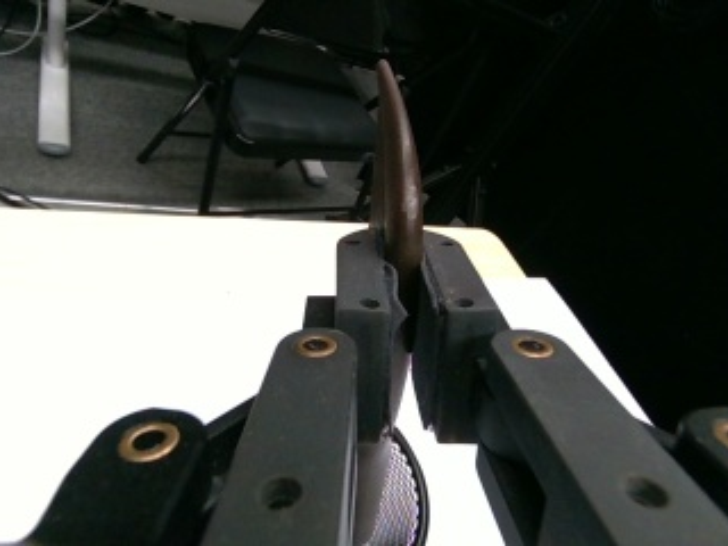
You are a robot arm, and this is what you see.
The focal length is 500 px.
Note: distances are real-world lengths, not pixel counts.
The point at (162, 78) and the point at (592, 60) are 131.5 centimetres apart.
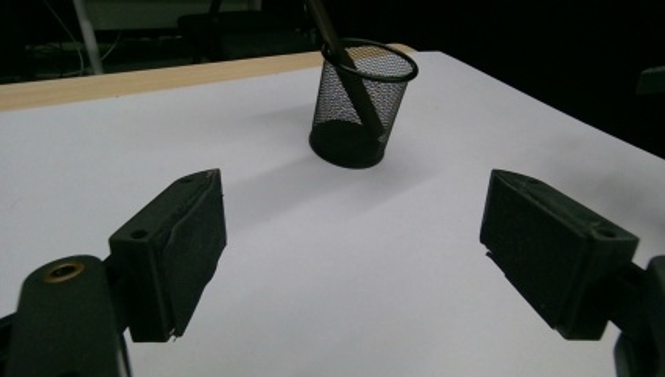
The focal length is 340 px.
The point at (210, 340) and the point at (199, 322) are 1.3 centimetres apart.
